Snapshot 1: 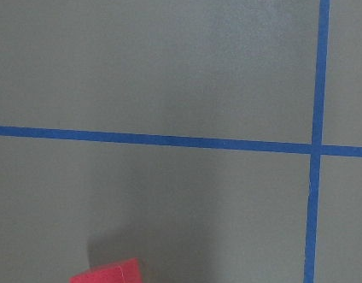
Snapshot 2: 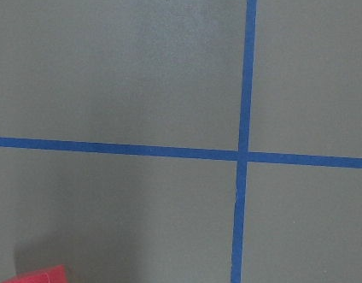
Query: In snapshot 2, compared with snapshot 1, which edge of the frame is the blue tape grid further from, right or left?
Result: Right
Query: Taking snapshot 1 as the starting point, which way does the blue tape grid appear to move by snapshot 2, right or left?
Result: Left
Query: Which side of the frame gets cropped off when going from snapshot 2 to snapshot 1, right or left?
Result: Right
